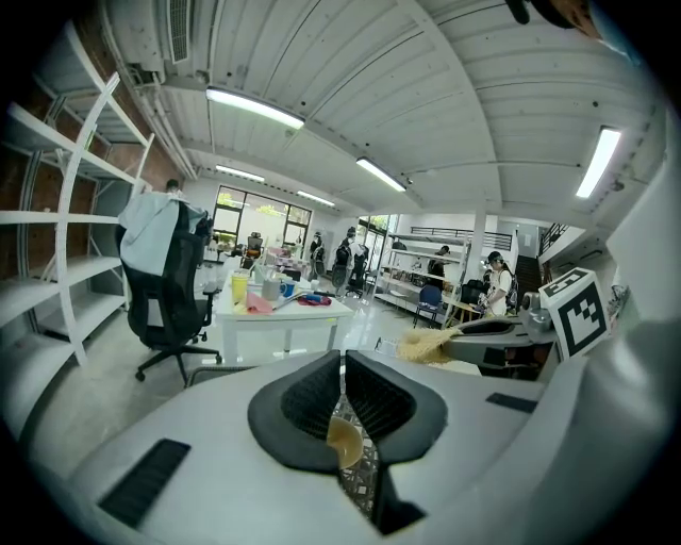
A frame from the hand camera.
What's the depth to the surface at 369,142? No need to be exact.
2.1 metres

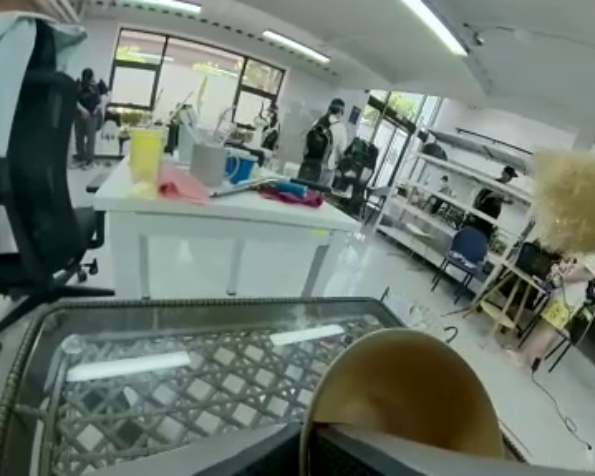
What's the depth to the bowl @ 415,388? No need to be exact.
0.1 metres

